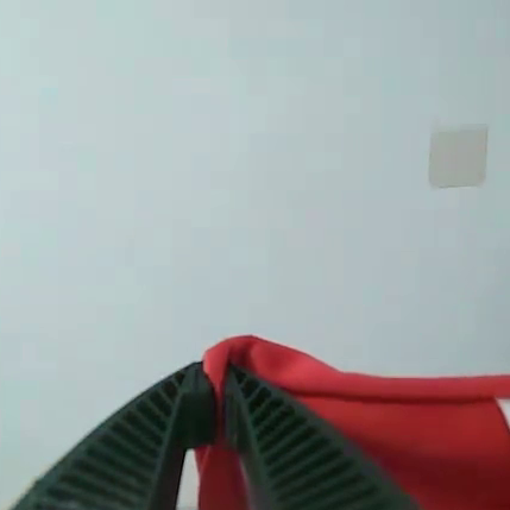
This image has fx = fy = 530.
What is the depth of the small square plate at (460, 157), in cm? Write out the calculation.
Real span ≈ 6.0 cm
Edge pixels: (458, 127), (458, 187)
Span in pixels = 187 − 127 = 60 px
Distance = focal length × real span ÷ span in pixels = 530 × 6.0 ÷ 60 = 53.0 cm
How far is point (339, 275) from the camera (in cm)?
59.1
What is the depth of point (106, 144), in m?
0.561
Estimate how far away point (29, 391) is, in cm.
63.5
